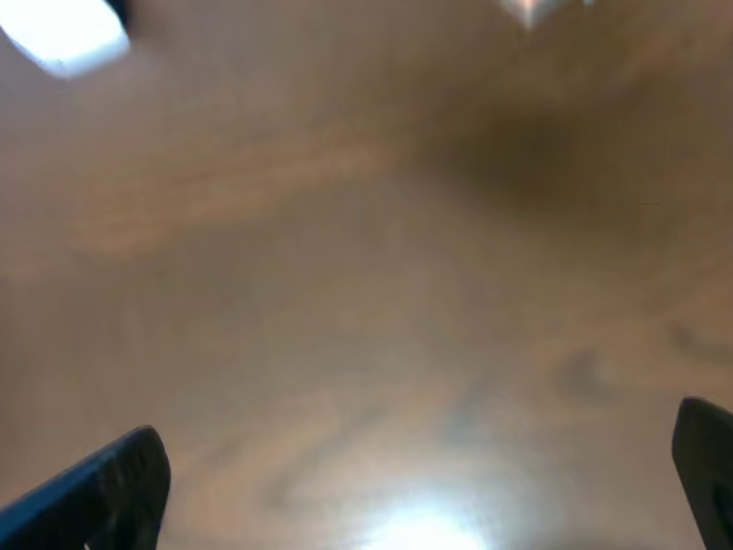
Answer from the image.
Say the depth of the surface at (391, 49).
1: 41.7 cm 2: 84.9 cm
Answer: 1
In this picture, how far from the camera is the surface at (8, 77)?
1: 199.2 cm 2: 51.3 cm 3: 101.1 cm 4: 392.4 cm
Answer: 2
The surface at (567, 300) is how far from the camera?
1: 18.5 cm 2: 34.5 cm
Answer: 2
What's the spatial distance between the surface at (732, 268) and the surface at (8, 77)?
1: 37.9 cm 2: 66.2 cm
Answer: 2
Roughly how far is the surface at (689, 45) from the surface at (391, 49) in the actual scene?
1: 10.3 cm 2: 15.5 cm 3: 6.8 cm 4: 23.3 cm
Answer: 4
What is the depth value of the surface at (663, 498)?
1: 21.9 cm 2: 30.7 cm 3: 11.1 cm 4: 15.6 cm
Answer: 2
